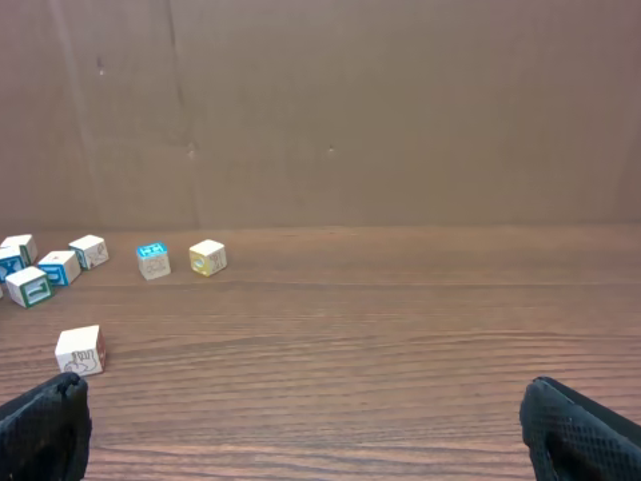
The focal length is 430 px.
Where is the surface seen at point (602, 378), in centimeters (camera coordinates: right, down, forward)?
(22.9, 11.2, 35.1)

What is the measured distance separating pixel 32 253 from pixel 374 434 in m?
0.468

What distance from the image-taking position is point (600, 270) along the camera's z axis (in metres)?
0.512

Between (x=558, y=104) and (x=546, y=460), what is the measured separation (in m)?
0.597

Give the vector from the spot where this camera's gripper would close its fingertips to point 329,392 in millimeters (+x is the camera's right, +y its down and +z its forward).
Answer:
(8, 84, 246)

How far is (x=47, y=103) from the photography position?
56.8 centimetres

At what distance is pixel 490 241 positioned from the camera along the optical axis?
1.927 ft

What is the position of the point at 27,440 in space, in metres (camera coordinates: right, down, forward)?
(-0.050, 0.034, 0.072)

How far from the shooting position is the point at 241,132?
583 mm

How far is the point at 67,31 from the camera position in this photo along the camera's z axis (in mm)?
528

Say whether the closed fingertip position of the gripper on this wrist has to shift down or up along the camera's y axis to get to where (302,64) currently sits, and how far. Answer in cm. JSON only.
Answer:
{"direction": "up", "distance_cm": 25.7}

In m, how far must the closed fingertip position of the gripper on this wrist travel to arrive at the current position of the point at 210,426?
0.252

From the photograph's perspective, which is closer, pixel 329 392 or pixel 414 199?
pixel 329 392

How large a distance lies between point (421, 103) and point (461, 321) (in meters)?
0.296

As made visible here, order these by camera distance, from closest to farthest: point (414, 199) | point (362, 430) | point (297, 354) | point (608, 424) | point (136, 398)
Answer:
point (608, 424) < point (362, 430) < point (136, 398) < point (297, 354) < point (414, 199)

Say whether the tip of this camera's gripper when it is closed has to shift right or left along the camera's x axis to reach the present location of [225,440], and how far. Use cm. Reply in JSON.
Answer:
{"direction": "left", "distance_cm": 6.5}

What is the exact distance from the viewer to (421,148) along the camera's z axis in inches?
23.42

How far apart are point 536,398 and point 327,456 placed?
0.760 ft

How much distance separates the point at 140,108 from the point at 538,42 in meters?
0.516

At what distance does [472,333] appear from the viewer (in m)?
0.406

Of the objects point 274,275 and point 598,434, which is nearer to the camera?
point 598,434

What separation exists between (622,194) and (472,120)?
0.258m

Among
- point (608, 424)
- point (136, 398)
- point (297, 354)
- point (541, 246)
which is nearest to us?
point (608, 424)

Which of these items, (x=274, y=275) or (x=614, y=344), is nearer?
(x=614, y=344)

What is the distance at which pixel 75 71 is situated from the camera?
0.549m

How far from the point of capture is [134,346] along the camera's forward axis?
0.394m

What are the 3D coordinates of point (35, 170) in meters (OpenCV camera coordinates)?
(-0.408, -0.100, 0.610)
